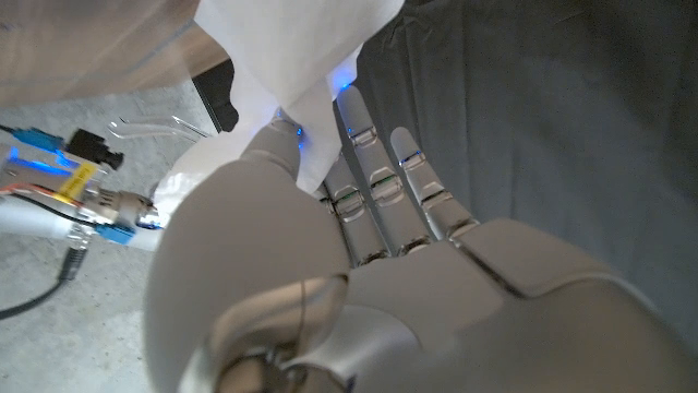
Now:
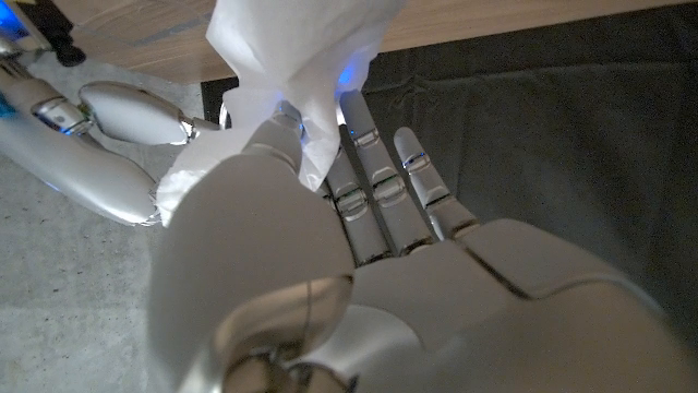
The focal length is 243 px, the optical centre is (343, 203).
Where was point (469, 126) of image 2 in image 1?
[468, 45]
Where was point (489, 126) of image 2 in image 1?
[489, 39]
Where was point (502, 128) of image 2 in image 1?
[503, 37]
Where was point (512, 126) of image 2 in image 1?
[513, 32]
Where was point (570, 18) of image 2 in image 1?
out of view
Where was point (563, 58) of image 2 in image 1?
out of view
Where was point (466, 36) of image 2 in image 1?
out of view
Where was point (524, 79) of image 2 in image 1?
out of view
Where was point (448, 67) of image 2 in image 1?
out of view
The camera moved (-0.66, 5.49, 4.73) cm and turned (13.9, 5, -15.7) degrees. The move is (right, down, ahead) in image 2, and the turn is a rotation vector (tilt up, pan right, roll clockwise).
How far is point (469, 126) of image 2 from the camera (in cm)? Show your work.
In image 1: (468, 45)
Lens distortion: small, but non-square pixels can throw off triangulation
Depth ≈ 49.6 cm
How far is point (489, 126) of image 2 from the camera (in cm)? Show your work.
In image 1: (489, 39)
Lens distortion: small, but non-square pixels can throw off triangulation
Depth ≈ 48.0 cm
